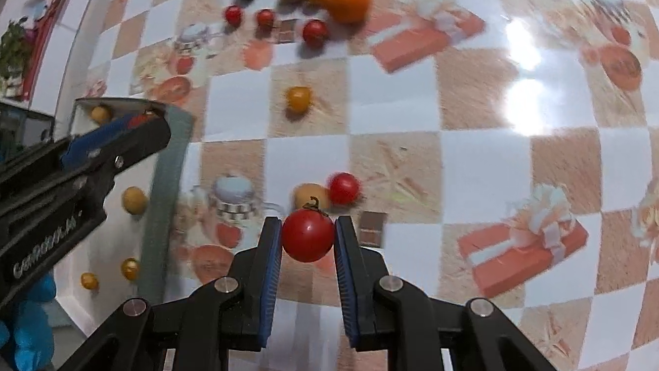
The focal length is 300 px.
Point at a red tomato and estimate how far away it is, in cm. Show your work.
Location: (344, 188)
Edge pixels: (344, 172), (344, 205)
Apparent size = 205 − 172 = 33 px
Actual size ≈ 2.1 cm
Depth = focal length × actual size ÷ apparent size = 300 × 2.1 ÷ 33 = 19.1 cm
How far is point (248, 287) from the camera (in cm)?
7.5
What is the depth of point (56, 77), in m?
1.34
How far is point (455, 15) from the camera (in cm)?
20.3
